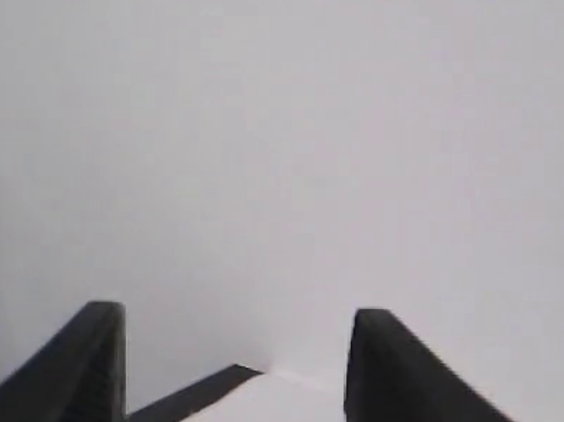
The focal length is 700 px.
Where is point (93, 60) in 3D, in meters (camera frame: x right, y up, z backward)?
(-0.282, 0.226, -1.033)

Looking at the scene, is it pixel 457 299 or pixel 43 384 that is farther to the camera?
pixel 457 299

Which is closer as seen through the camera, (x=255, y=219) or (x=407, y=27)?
(x=407, y=27)

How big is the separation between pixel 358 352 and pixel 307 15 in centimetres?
74.4

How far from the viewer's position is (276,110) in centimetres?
87.5

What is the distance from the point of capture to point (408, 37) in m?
0.76

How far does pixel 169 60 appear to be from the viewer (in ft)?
3.12

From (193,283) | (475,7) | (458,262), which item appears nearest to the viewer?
(475,7)

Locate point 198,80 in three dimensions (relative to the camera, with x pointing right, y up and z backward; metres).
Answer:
(-0.112, 0.175, -0.932)

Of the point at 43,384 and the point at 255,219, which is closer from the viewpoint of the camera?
the point at 43,384

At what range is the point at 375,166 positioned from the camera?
81.9 centimetres

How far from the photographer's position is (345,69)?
81.0cm

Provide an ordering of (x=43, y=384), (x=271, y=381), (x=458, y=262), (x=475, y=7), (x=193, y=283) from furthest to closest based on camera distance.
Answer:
(x=193, y=283), (x=271, y=381), (x=458, y=262), (x=475, y=7), (x=43, y=384)

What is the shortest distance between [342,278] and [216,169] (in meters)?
0.22

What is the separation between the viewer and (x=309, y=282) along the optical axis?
903 mm

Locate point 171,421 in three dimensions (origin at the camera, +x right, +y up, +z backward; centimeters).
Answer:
(-12.3, -23.2, -79.3)

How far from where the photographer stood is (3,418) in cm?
8.3

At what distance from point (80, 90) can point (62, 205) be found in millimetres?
197

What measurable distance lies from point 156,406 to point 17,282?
1.723ft

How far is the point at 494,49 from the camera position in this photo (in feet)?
2.35

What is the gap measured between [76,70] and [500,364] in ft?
2.35

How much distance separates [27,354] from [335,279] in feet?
2.13

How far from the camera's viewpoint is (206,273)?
99.2 centimetres
